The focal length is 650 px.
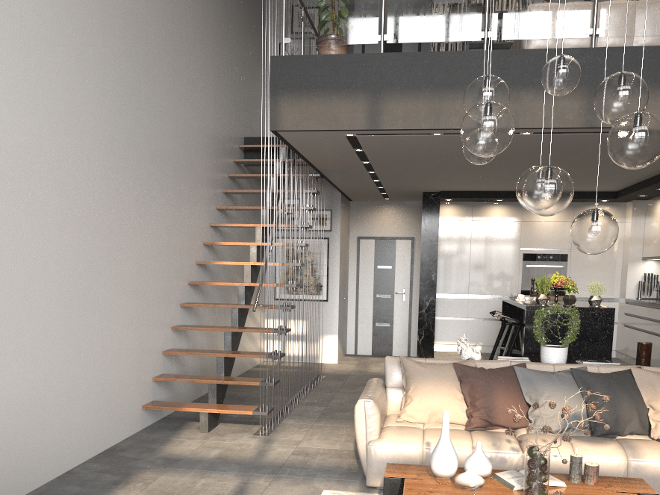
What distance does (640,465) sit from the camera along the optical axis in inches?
157

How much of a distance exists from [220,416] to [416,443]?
9.04 feet

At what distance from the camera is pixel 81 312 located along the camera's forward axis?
486 cm

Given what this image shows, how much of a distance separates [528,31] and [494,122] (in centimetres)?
298

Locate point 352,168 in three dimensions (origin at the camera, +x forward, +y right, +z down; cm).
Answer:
(776, 26, -89)

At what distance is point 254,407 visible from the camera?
5.86 meters

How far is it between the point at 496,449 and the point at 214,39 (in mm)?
5897

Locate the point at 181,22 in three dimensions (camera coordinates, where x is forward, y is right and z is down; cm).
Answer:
(703, -149, -223)

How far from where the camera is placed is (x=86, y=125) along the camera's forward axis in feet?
16.6

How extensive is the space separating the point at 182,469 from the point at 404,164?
420 centimetres

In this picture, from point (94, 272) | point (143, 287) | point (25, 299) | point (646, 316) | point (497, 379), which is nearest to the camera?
point (25, 299)

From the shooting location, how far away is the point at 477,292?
10.1 m

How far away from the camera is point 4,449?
12.8 ft

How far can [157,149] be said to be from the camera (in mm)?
6351

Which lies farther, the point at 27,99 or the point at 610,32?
the point at 610,32

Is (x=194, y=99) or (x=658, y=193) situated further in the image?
(x=658, y=193)

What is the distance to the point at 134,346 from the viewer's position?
573 cm

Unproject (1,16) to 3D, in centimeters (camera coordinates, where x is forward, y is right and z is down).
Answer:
(412, -194, -134)

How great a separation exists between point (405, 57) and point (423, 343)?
206 inches

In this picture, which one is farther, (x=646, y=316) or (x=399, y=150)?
(x=646, y=316)

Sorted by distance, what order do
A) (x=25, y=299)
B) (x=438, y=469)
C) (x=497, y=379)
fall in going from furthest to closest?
(x=497, y=379)
(x=25, y=299)
(x=438, y=469)

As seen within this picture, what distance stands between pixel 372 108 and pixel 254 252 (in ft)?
8.17

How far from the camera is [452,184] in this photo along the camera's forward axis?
9.03m
